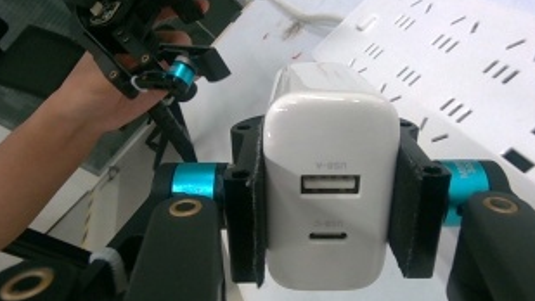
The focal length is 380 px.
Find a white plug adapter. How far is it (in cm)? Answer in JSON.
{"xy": [329, 125], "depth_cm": 8.7}
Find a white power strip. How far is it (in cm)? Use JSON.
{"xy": [523, 94], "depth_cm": 15.4}
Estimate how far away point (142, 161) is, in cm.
211.4
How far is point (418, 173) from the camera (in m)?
0.081
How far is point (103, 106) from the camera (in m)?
0.315
